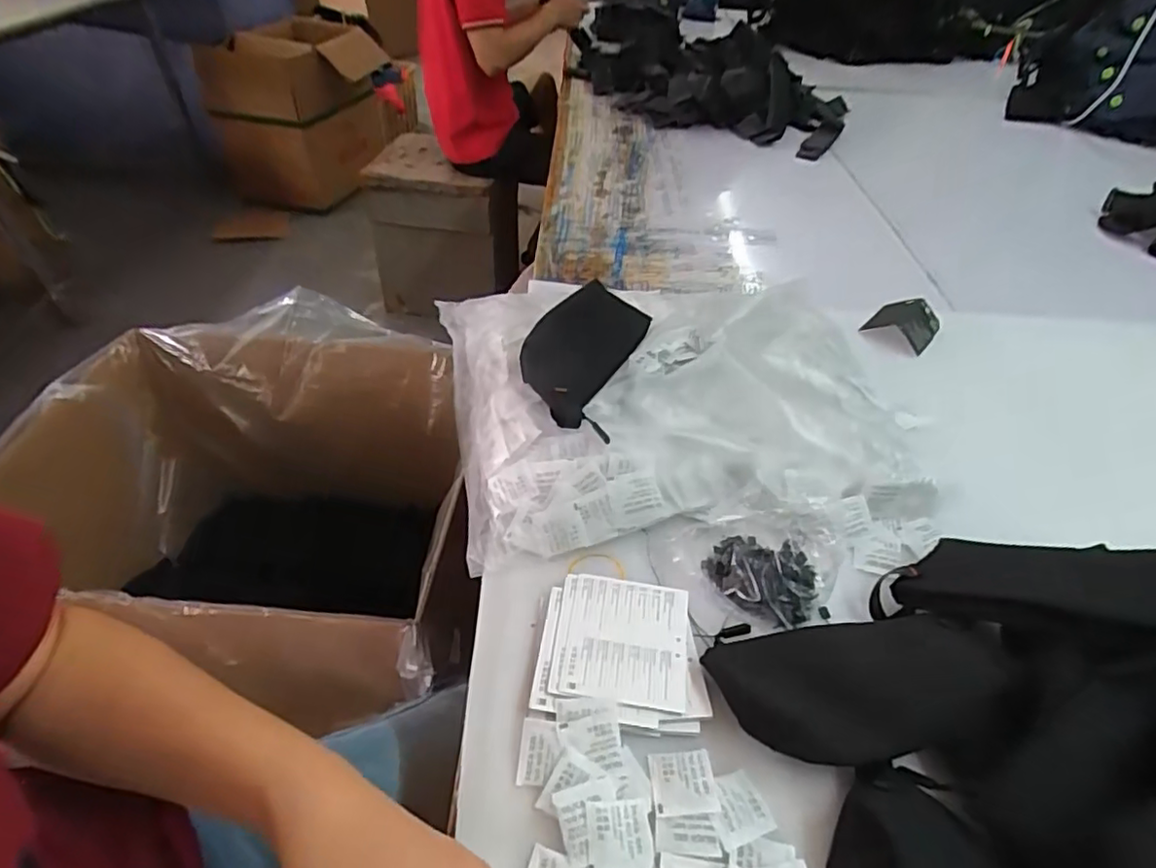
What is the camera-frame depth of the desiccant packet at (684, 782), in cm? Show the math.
Edge pixels: (650, 782), (715, 782)
Physical size parallel to the image plane ~ 4.2 cm
Apparent size = 715 - 650 = 65 px
Focal length ~ 620 px
Distance = focal length * physical size / apparent size = 620 * 4.2 / 65 = 40.1 cm
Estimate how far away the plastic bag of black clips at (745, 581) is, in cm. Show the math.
Edge pixels: (652, 567), (845, 553)
Physical size parallel to the image plane ~ 16.0 cm
Apparent size = sqrt((845 - 652)**2 + (567 - 553)**2) = 194 px
Distance = focal length * physical size / apparent size = 620 * 16.0 / 194 = 51.1 cm
